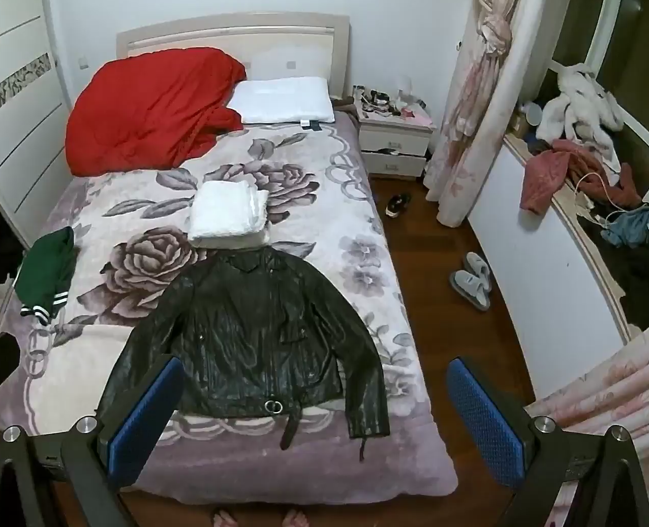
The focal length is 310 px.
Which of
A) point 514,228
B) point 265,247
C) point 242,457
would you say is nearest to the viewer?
point 242,457

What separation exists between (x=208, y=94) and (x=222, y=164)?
1.471ft

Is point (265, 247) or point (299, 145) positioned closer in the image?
point (265, 247)

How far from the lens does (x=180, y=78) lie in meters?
1.286

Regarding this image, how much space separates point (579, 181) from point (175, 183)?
1912 millimetres

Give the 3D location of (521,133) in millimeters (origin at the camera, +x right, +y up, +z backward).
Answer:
(1087, 719, -1365)

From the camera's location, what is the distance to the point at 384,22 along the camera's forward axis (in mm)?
1498

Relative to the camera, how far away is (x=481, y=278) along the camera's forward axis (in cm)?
160.9

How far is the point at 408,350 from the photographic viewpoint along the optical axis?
913 millimetres

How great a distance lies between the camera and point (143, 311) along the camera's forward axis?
33.96 inches

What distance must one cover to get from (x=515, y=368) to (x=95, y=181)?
2.349 m

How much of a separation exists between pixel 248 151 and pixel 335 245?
0.692m

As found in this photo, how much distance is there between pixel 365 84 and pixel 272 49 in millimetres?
663

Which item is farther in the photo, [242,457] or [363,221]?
[363,221]

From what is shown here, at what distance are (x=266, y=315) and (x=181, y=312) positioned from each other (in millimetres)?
257

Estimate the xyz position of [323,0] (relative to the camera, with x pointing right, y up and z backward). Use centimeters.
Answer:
(0.1, 155.5, -136.1)

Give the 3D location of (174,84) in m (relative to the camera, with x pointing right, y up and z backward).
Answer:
(-0.764, 0.922, -1.277)

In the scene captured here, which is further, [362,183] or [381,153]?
[381,153]

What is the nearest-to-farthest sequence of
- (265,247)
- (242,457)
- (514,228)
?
(242,457), (265,247), (514,228)

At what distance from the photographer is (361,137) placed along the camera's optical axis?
181.5cm

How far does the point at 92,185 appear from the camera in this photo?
3.958 ft

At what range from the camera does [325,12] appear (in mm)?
1425

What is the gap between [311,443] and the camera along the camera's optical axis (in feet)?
2.301
